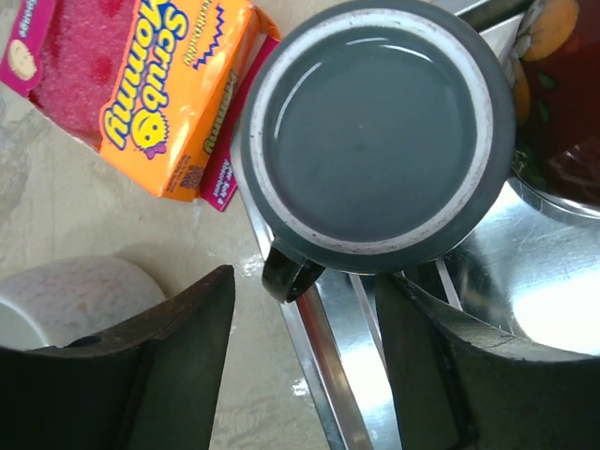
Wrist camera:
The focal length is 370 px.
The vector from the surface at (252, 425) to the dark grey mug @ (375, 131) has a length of 196 millimeters.
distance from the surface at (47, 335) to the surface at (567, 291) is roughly 232 millimeters
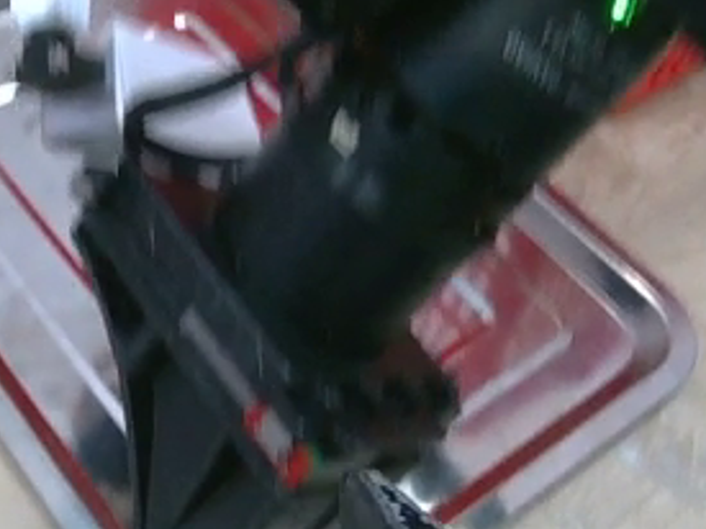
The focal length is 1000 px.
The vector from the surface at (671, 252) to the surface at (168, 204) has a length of 289 millimeters.
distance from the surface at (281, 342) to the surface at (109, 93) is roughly 89 millimeters
